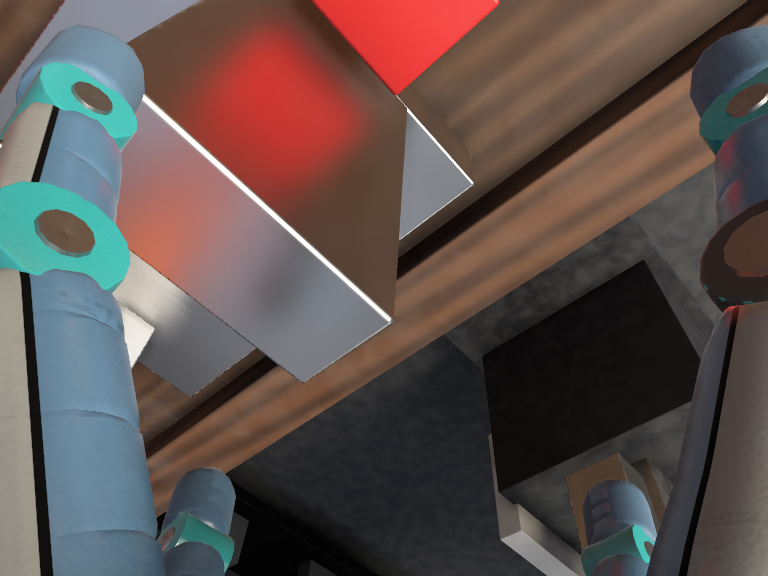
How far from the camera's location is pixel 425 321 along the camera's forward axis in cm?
43.8

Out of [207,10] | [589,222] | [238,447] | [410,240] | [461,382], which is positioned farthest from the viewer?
[461,382]

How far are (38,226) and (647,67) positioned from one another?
375 millimetres

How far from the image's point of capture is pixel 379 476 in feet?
6.470

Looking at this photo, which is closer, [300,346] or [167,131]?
[167,131]

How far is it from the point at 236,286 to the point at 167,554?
0.232 feet

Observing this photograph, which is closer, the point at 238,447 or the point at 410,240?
the point at 410,240

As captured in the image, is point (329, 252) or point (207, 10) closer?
point (329, 252)

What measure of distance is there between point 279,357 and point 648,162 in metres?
0.278

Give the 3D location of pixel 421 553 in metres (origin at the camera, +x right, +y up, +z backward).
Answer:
(0.139, -0.984, -2.216)

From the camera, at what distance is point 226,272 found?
166 mm

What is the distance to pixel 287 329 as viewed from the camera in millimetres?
177

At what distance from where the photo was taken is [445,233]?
0.412 meters

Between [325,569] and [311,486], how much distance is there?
0.273 meters

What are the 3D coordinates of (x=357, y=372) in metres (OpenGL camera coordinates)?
(-0.021, -0.067, -0.471)

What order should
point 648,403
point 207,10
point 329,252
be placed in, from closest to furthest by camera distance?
point 329,252, point 207,10, point 648,403

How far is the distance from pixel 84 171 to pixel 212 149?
0.266 ft

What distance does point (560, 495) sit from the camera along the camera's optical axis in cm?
115.9

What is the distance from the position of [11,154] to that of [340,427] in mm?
1836

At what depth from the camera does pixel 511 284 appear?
416 mm

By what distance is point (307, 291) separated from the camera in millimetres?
169

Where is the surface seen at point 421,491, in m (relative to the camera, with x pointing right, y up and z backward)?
(0.126, -0.682, -2.005)

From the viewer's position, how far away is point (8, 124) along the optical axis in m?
0.081
